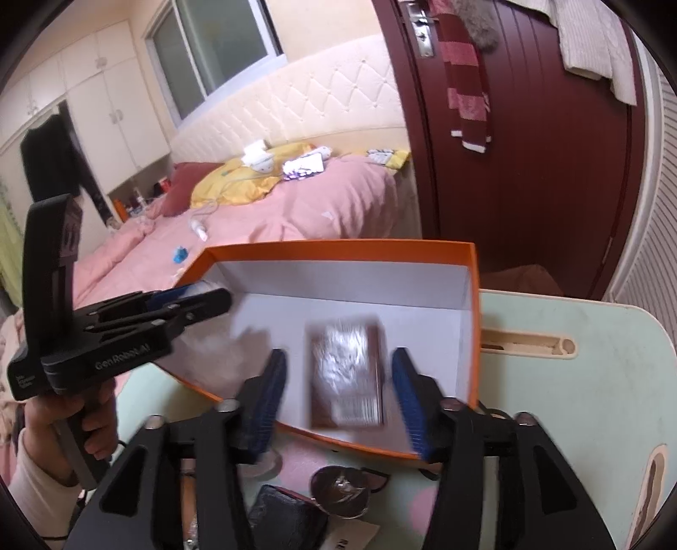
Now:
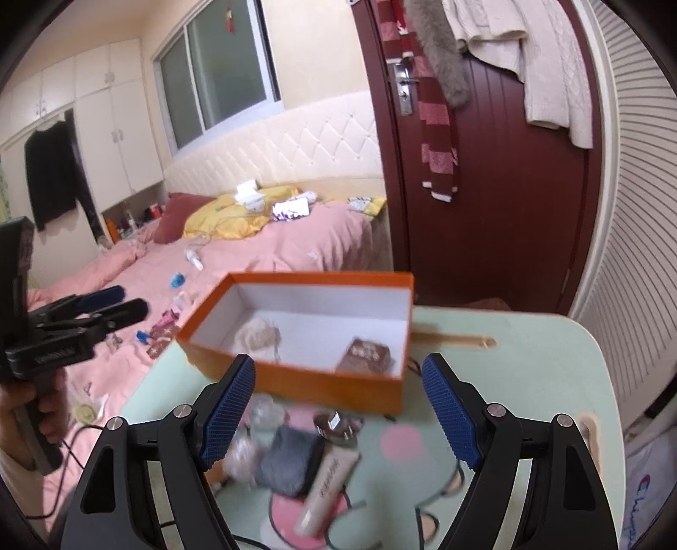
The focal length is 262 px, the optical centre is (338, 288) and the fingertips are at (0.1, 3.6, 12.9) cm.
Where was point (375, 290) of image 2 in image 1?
[421, 267]
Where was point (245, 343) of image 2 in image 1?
[234, 343]
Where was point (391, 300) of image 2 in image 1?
[444, 281]
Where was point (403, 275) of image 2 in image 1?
[459, 242]
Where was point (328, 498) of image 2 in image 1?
out of view
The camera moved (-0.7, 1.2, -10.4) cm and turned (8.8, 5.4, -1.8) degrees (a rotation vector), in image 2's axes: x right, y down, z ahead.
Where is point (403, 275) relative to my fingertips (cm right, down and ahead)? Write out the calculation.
Match in image 1: (459, 242)
Lens distortion: too large to triangulate
Estimated depth ≈ 26.3 cm
Right of the camera ≈ 6.7 cm
Down from the camera ≈ -1.3 cm
Offset = (right, down, depth) - fingertips = (6.7, -1.3, 26.3) - (0.1, 3.6, 12.9) = (6.6, -4.9, 13.4) cm
Between the fingers? no
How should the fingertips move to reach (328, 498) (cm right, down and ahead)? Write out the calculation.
Match in image 1: out of view, so can't triangulate
Estimated depth ≈ 15.3 cm
Right of the camera ≈ -0.7 cm
Down from the camera ≈ 16.2 cm
Offset = (right, down, depth) - fingertips = (-0.7, 16.2, 15.3) - (0.1, 3.6, 12.9) = (-0.8, 12.6, 2.4) cm
Between the fingers? no
